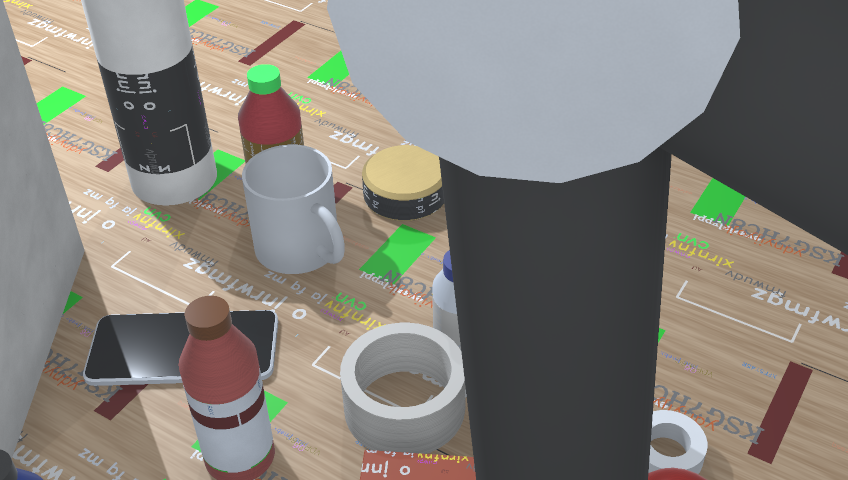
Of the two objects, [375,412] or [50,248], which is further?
[50,248]

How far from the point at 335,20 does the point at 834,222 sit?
169 millimetres

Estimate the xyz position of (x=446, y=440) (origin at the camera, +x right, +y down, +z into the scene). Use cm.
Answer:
(1.8, 15.8, 80.5)

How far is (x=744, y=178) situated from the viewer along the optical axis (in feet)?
1.052

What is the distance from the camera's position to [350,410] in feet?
2.603

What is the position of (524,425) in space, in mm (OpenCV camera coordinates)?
(41, 75, 412)

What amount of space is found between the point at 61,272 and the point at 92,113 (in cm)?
29.0

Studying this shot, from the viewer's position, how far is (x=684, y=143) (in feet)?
1.035

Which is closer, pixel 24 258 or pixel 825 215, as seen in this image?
pixel 825 215

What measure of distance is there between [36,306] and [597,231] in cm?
64.5

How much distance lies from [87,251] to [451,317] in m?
0.376

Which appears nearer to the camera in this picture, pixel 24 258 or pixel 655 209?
pixel 655 209

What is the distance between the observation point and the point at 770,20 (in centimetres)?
28.5

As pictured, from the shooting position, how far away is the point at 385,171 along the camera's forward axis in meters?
1.006

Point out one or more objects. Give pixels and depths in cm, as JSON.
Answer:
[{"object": "bottle", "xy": [225, 393], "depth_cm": 71.1}, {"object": "mug", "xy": [296, 220], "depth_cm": 90.8}]

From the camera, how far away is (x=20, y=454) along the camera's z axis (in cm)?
80.6

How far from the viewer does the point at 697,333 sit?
88.9cm

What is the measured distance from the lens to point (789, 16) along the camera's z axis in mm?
286
